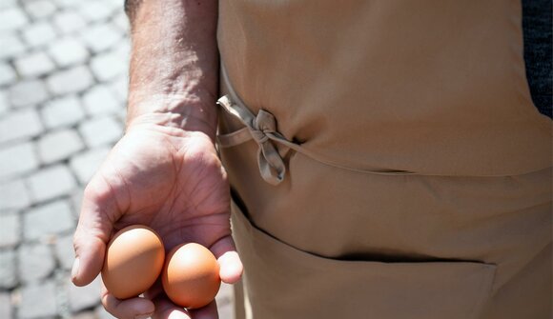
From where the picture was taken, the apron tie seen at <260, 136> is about 85 cm away.
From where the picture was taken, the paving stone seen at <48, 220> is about 166 cm away.
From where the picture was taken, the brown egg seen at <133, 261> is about 84 cm away.
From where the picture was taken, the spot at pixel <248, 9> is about 81 cm away.
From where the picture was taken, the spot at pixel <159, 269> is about 87 cm away.
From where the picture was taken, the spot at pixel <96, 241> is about 82 cm away.
